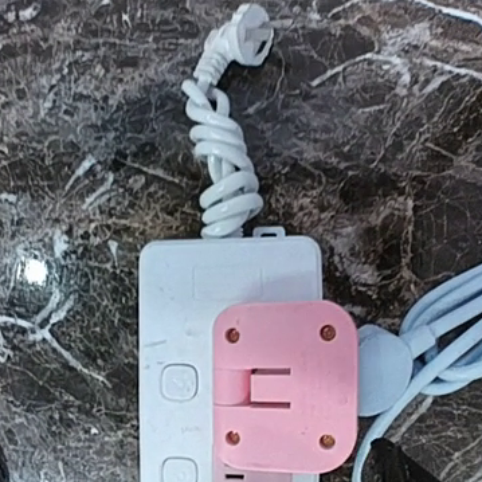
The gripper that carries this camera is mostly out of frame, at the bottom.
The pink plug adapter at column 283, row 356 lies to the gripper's right.
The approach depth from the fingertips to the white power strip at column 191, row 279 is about 0.105 m.
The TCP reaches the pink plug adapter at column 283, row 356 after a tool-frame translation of 0.036 m to the right, 0.021 m down and 0.064 m forward.
